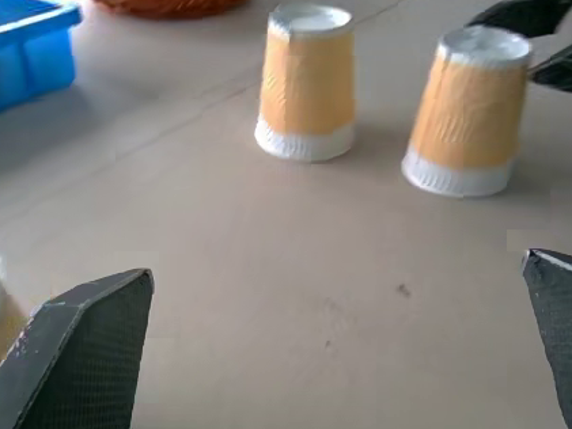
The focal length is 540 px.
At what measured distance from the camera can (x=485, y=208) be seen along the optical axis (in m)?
0.322

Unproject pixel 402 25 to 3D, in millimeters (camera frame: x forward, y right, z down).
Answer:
(564, 121, -195)

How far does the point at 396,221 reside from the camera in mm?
313

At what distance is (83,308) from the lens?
7.3 cm

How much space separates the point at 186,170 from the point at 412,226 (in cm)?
15.2

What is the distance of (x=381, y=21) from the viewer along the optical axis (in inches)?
22.67

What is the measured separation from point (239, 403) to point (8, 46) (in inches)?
13.07

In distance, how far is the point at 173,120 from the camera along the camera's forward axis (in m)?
0.416

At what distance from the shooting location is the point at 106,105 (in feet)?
1.436

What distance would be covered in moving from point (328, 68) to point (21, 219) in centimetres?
20.8

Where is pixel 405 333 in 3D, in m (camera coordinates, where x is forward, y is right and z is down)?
(0.244, 0.055, 0.055)

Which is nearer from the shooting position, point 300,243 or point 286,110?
point 300,243

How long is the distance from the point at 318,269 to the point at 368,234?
4.2 cm

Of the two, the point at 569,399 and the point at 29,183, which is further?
the point at 29,183

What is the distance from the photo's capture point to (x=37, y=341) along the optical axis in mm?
68

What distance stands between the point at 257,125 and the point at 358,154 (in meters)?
0.074

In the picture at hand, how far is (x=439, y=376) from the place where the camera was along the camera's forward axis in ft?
0.733

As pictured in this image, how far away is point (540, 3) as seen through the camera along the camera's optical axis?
35.9 cm

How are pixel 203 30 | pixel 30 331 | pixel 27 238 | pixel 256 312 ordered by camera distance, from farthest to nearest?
pixel 203 30
pixel 27 238
pixel 256 312
pixel 30 331

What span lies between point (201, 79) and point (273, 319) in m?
0.282

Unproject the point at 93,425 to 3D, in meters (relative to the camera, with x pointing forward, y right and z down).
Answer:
(0.071, -0.026, 0.029)

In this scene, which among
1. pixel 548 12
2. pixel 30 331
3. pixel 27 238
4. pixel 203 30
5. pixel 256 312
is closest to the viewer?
pixel 30 331

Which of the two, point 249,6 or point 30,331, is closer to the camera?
point 30,331
